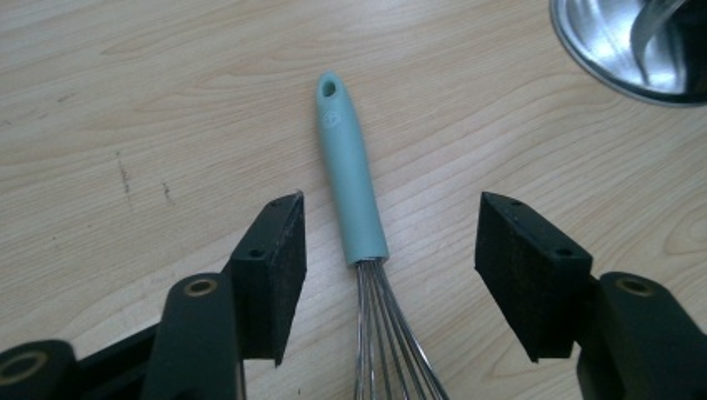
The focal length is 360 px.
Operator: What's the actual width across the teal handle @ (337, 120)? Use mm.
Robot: roughly 21 mm
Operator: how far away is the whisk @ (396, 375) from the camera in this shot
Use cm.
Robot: That's 17.5 cm.
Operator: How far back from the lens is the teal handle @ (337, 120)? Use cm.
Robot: I'd estimate 19.9 cm.
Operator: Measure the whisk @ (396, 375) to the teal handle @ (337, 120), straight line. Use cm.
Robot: Somewhere around 13.5 cm.
